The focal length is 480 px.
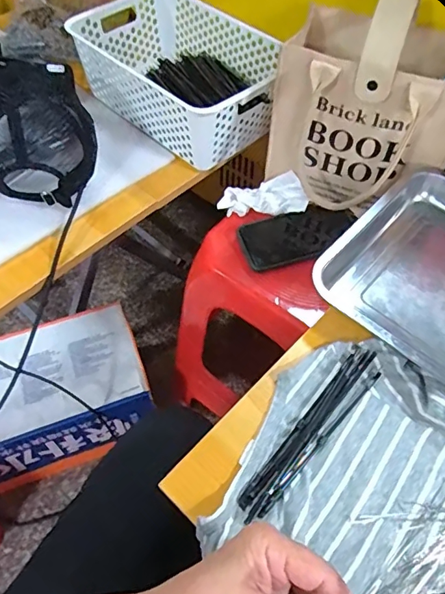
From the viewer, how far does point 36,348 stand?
34.21 inches

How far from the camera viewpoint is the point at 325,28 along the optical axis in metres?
0.610

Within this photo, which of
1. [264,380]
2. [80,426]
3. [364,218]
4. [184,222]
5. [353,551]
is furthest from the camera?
[184,222]

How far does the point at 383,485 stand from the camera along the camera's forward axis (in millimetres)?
410

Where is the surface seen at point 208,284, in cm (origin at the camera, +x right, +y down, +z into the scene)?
(-1.9, -1.8, 68.1)

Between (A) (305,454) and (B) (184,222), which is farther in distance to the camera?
(B) (184,222)

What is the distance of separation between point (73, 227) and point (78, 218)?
0.015 meters

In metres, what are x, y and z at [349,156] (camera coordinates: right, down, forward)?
(0.164, -0.181, 0.622)

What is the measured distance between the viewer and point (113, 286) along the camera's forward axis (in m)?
1.184

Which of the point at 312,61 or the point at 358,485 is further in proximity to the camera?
the point at 312,61

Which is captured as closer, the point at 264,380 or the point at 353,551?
the point at 353,551

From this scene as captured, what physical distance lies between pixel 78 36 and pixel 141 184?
0.820 ft

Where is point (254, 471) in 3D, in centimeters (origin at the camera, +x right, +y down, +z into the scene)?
(2.8, 14.9, 41.4)

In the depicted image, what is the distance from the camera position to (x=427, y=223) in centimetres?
57.9

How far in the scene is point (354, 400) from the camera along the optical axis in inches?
17.76

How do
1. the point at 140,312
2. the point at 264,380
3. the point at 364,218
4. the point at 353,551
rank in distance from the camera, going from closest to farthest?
the point at 353,551, the point at 264,380, the point at 364,218, the point at 140,312

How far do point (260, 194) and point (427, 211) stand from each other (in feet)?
0.740

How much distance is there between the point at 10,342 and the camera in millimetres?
862

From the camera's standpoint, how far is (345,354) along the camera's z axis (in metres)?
0.474

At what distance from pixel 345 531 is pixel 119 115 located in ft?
2.177

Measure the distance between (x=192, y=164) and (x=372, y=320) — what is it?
1.141ft

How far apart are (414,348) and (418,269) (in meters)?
0.107

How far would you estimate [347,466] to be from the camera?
16.51 inches
